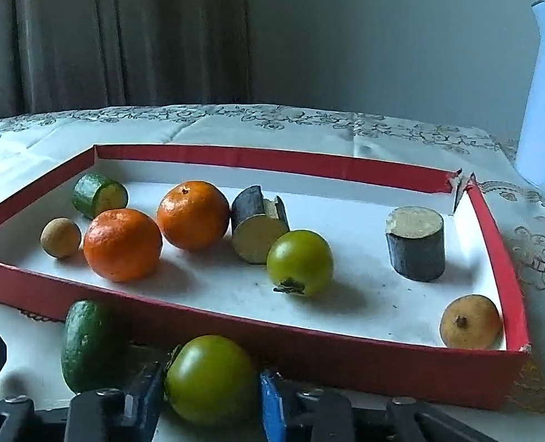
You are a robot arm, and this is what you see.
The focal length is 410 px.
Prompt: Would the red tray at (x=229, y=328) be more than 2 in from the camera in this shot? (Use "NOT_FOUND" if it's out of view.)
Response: yep

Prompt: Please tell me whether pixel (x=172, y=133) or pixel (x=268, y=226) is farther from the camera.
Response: pixel (x=172, y=133)

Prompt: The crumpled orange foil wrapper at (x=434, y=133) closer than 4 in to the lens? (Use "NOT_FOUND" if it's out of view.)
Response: NOT_FOUND

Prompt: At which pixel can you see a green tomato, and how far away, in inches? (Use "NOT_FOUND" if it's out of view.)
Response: (x=299, y=254), 8 in

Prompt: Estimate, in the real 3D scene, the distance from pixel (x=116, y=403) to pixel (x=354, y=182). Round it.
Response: 10 in

